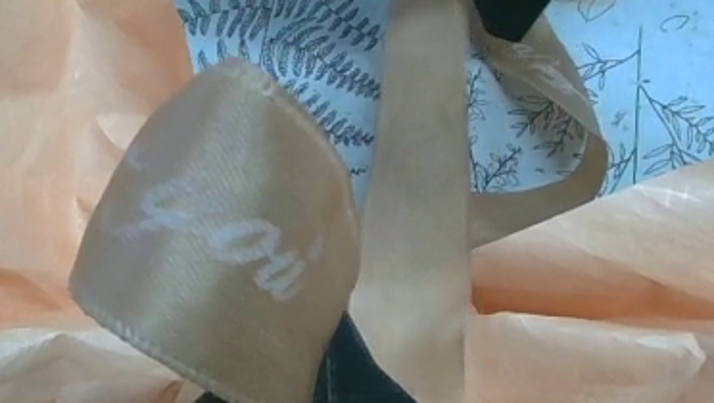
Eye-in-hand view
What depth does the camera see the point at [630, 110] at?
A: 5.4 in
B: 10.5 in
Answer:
B
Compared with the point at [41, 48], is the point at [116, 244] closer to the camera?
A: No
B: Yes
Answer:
B
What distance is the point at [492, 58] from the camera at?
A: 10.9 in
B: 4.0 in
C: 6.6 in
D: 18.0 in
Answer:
A
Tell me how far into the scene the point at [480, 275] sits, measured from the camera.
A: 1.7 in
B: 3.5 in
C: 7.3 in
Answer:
C
